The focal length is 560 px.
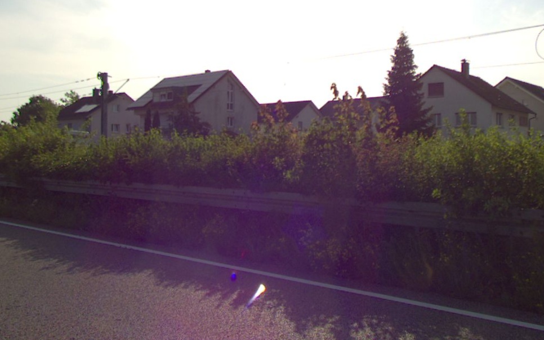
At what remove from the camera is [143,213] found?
10.1m

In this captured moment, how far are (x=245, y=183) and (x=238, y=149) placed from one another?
1297mm

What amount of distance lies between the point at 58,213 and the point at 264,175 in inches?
205

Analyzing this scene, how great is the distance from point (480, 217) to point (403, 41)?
38.3m

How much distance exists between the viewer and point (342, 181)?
695 cm

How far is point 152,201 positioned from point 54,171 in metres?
2.96

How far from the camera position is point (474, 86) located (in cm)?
5242

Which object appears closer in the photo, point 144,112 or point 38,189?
point 38,189

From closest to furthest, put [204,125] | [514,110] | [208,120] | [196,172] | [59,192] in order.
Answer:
[196,172], [59,192], [514,110], [204,125], [208,120]

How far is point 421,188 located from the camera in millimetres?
6397

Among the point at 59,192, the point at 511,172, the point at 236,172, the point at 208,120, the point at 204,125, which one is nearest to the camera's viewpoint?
the point at 511,172

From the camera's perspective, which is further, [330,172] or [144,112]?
[144,112]

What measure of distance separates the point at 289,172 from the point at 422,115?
1417 inches

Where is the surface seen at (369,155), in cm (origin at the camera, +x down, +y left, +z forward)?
(-18, -120, 699)

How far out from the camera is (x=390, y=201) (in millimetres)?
6569

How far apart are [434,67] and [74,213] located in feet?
150

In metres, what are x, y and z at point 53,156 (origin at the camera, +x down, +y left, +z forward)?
(-0.30, 4.95, 12.64)

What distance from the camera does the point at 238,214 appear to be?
333 inches

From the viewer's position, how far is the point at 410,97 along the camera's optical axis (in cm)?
4197

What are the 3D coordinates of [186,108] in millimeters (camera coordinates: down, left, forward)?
(-6033, 8647, 56212)

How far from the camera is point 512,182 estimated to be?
18.7 feet

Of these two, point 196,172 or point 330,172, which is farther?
point 196,172

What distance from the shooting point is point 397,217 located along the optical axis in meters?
6.56
